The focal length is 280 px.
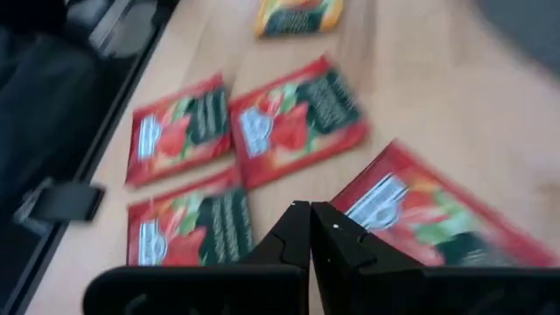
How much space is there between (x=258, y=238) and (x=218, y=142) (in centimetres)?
6.4

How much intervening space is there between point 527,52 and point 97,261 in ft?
0.849

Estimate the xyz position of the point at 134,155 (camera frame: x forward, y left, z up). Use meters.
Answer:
(0.186, 0.097, 0.002)

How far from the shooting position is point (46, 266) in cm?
16.8

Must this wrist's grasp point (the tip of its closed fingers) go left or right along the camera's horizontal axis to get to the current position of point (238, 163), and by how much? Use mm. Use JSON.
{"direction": "left", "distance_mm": 35}

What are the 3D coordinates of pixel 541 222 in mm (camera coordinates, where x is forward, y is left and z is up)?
(111, -102, -25)

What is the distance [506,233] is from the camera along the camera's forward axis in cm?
11.0

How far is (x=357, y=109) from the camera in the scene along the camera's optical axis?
6.17 inches

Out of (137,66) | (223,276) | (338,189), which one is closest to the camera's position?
(223,276)

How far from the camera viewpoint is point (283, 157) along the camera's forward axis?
154mm

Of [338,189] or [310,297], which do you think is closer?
[310,297]

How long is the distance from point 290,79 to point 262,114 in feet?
0.101

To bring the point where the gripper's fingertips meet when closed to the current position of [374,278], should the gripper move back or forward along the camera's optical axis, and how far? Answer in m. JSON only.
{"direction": "back", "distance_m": 0.058}

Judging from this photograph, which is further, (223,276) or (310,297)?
(310,297)

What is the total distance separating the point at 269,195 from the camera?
0.491ft

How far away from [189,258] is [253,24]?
0.591 feet

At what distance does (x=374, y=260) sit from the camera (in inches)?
2.41

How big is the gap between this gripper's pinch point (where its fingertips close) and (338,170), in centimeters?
4.3

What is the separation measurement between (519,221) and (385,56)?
0.111m

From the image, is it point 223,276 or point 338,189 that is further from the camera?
point 338,189

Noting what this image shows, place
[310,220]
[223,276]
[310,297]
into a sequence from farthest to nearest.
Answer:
[310,297], [310,220], [223,276]

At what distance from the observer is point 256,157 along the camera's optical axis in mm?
158

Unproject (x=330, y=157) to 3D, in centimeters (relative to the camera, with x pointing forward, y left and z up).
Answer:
(15.0, -2.6, 0.0)

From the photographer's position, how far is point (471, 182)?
125 mm

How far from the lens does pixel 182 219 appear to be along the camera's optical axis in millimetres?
152

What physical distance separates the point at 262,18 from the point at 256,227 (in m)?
0.166

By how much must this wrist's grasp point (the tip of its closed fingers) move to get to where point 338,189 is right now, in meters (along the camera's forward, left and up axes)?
(0.032, -0.018, 0.003)
